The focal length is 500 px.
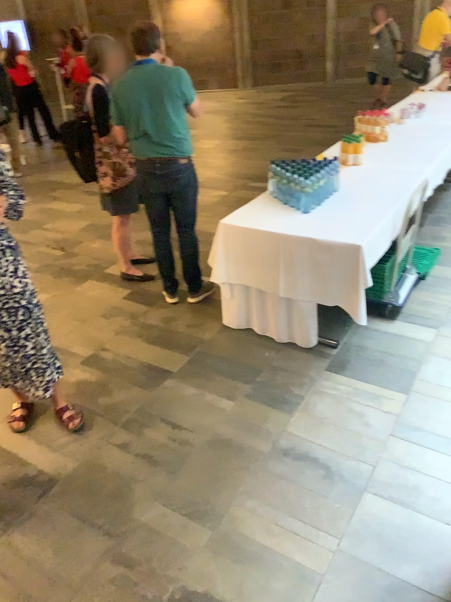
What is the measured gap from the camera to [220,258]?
2.92m

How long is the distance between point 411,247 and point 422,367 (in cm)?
141

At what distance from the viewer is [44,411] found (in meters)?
2.70

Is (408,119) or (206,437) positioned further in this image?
(408,119)

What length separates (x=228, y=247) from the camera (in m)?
2.88

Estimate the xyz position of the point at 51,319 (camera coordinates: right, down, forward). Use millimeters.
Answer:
(-1216, 178, 3518)

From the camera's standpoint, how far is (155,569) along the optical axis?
1.88 meters

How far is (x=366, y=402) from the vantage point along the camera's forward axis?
2.56 metres

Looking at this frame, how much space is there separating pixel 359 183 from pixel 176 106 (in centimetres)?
126

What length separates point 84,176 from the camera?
3.36 meters

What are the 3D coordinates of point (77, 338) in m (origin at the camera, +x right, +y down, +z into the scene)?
(-0.97, 0.29, 3.29)

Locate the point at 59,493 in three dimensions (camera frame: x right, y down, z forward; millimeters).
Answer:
(-738, 887, 2227)

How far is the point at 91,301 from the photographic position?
12.1 ft

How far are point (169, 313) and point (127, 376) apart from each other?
686 millimetres

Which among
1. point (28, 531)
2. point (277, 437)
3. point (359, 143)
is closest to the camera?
point (28, 531)

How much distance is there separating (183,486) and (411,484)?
971 mm

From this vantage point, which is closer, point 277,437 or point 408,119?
point 277,437

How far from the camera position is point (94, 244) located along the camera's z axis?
4598 mm

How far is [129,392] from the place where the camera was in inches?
110

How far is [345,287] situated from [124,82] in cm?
169

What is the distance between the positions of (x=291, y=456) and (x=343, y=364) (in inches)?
28.8

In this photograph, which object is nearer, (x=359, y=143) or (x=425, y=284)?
(x=425, y=284)

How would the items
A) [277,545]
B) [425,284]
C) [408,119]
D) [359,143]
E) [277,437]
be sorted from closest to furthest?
1. [277,545]
2. [277,437]
3. [425,284]
4. [359,143]
5. [408,119]
